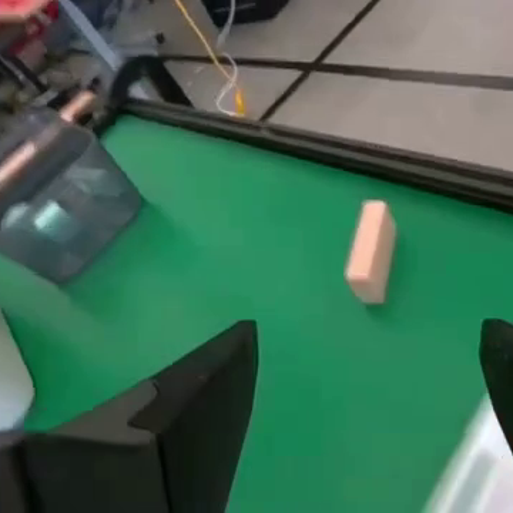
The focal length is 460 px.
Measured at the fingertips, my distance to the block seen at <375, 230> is 191 mm.
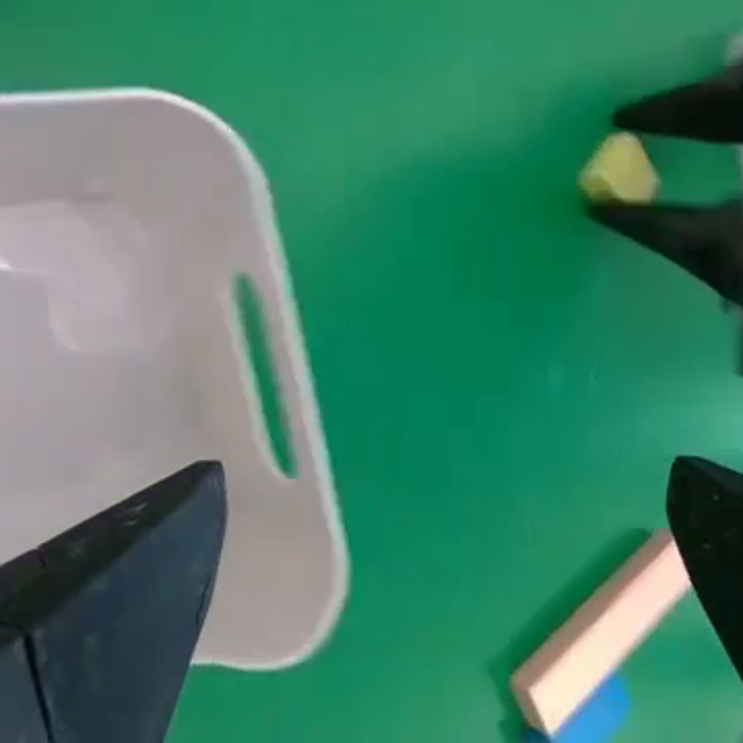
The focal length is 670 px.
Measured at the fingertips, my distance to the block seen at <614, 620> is 268 mm.
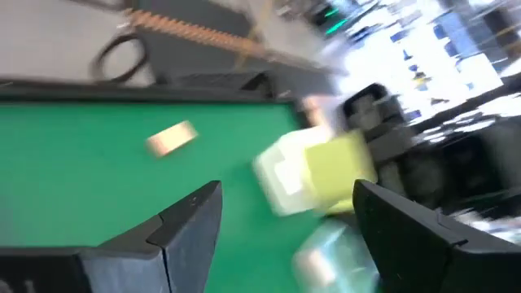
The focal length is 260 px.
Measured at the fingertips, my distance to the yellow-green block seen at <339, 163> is 48 mm.
